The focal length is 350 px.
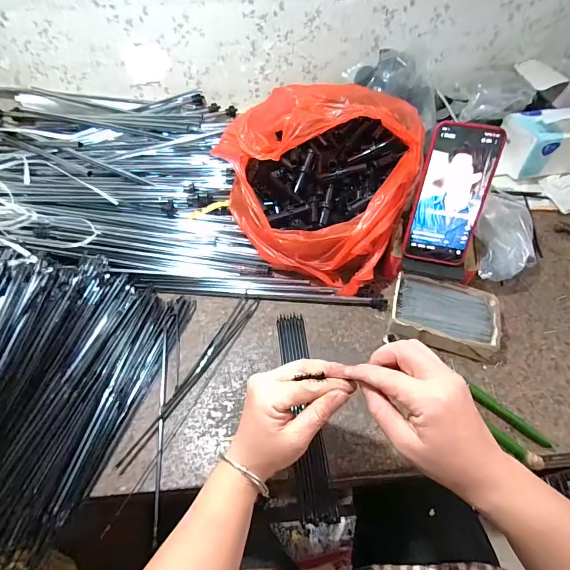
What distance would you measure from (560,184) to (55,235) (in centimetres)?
82.6

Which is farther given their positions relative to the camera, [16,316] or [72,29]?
[72,29]

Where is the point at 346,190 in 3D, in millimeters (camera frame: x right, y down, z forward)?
(91, -142, 522)

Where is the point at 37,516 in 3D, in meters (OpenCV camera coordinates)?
(-0.238, 0.222, 0.336)

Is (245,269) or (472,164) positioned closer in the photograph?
(472,164)

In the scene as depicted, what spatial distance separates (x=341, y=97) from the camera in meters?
0.481

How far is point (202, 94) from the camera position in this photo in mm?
675

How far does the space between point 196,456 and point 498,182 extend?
0.676 m

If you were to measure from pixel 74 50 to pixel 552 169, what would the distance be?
0.858m

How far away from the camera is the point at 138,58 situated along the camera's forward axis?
619 mm

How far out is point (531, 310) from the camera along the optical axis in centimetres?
49.0

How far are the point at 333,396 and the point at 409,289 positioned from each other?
9.47 inches

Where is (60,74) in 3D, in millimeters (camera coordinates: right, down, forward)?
(-405, -381, 630)

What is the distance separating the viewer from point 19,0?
1.767ft

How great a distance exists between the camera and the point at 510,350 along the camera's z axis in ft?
1.485

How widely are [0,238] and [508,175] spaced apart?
0.805 metres

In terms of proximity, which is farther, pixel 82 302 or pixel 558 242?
pixel 558 242

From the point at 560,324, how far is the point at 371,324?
261 mm

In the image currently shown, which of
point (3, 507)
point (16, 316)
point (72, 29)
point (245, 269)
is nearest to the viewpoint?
point (3, 507)

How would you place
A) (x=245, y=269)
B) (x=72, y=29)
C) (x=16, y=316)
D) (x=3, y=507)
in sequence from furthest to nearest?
(x=72, y=29), (x=245, y=269), (x=16, y=316), (x=3, y=507)

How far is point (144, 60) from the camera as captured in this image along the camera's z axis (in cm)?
62.2

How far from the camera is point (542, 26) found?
0.642 metres

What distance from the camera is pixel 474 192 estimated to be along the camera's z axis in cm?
41.9
